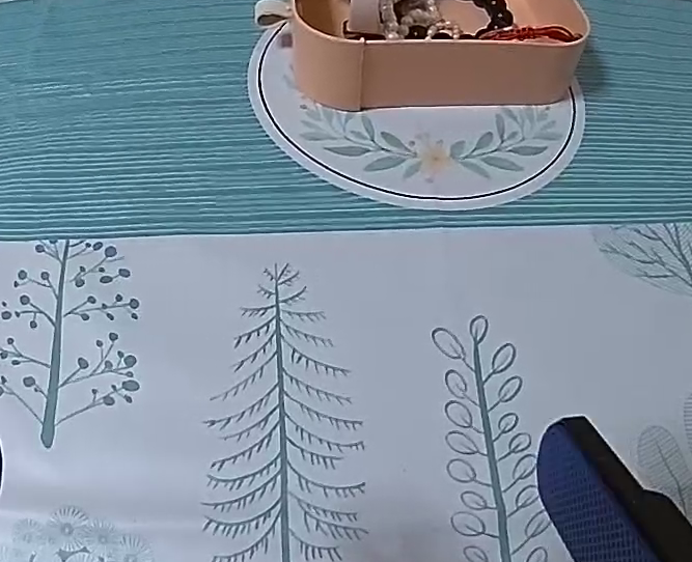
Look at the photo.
### Work out how far the spot at (384, 56) is from the camera's viewpoint.
0.320 m

### Range to the spot at (249, 230)?
0.305 m

### what is distance between the spot at (657, 409) and the spot at (384, 56)
0.221 m

### The spot at (249, 230) and the spot at (150, 87): distance?
0.125 m

